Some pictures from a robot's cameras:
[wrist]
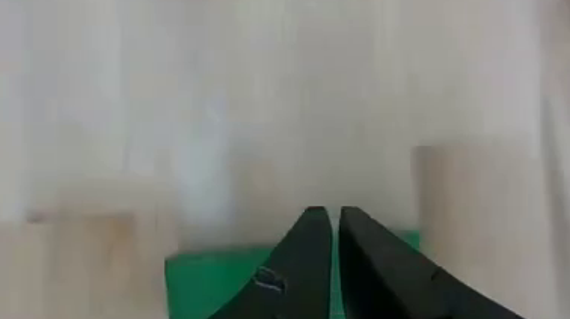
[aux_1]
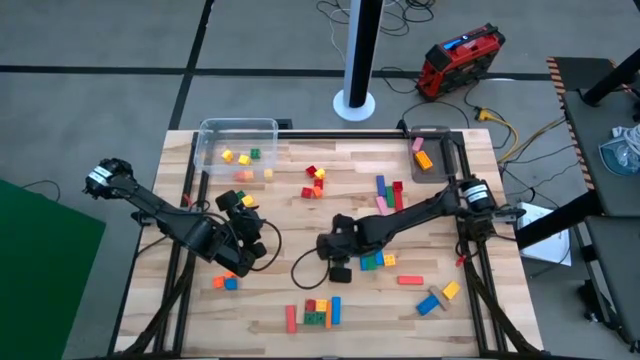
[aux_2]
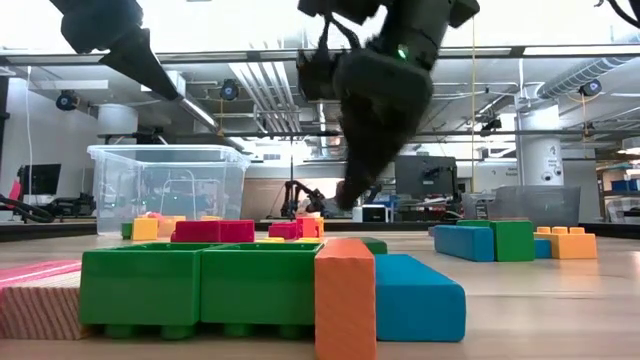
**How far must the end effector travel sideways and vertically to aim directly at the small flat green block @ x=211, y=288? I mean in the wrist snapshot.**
Left by 35 mm, down by 32 mm

